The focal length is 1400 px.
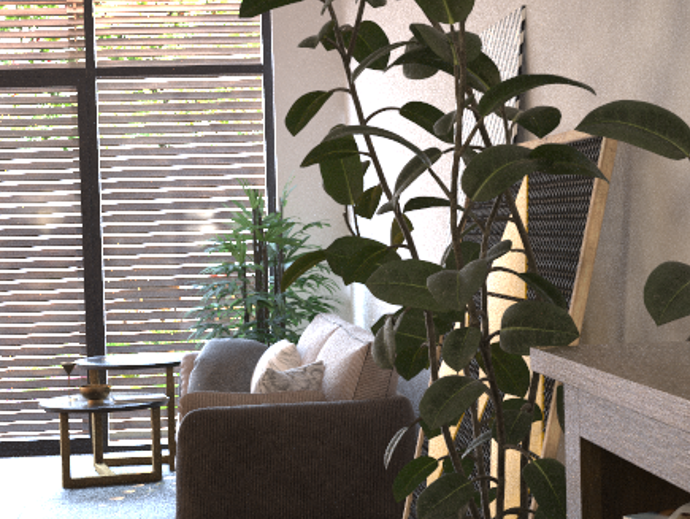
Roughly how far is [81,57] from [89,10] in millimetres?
302

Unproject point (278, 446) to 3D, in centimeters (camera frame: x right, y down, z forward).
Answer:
(-26, 73, 544)

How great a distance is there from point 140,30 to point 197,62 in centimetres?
41

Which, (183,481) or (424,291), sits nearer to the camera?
(424,291)

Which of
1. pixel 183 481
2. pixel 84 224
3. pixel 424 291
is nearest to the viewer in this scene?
pixel 424 291

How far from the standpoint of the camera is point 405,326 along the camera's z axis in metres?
3.22

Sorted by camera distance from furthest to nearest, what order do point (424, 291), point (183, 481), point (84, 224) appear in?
point (84, 224) → point (183, 481) → point (424, 291)

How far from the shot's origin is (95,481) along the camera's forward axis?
765 cm

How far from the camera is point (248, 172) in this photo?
8.95 metres

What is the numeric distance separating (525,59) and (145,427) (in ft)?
17.4

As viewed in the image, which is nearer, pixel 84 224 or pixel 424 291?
pixel 424 291

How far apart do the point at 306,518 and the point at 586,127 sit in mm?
3440

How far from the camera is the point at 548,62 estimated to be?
156 inches

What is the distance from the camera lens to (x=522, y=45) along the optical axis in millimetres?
4197

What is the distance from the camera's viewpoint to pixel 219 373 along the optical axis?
23.5 ft

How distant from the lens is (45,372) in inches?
347

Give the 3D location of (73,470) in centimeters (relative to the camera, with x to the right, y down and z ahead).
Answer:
(-159, 123, 815)

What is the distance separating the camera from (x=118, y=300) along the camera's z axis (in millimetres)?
8872

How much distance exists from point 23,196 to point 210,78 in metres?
1.39

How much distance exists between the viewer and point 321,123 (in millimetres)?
8824

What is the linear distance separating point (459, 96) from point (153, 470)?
5736 mm

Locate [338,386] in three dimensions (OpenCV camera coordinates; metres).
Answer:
(-0.03, 0.51, 5.68)
